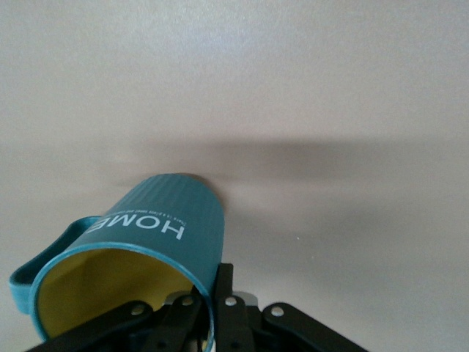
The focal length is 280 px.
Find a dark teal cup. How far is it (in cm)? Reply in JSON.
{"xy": [155, 246], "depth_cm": 11.0}
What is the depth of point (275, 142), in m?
0.204
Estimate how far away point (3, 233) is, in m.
0.246
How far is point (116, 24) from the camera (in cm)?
18.7
